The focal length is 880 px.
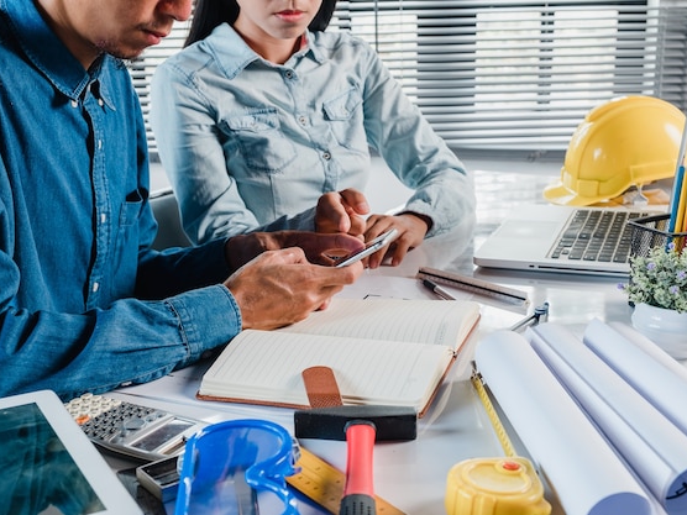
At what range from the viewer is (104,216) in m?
1.21

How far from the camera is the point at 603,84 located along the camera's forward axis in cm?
273

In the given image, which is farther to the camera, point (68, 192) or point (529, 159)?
point (529, 159)

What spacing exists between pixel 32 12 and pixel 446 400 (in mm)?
685

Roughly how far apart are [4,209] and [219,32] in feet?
2.82

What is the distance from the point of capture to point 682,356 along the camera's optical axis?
1006 millimetres

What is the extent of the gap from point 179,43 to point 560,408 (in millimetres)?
2647

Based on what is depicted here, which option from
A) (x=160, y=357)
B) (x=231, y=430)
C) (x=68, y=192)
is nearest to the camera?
(x=231, y=430)

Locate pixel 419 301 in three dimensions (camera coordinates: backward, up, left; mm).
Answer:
(-1143, -58, -98)

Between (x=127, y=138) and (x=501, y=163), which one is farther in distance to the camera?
(x=501, y=163)

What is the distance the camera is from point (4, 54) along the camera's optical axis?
1.06m

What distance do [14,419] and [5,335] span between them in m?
0.22

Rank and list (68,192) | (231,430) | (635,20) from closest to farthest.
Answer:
1. (231,430)
2. (68,192)
3. (635,20)

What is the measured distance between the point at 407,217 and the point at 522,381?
0.83 metres

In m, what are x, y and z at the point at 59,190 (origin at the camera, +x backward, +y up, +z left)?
(-1.12, 0.08, 0.36)

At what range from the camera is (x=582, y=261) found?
1.36 metres

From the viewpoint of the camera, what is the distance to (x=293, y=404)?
0.87 meters

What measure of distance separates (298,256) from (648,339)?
0.47 m

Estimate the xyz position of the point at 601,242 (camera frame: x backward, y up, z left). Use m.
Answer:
(-1.45, 0.02, -0.43)

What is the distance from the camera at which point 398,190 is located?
8.27ft

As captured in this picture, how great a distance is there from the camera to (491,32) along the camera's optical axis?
9.15 ft

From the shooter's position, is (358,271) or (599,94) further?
(599,94)

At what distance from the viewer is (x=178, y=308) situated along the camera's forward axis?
1.01 meters
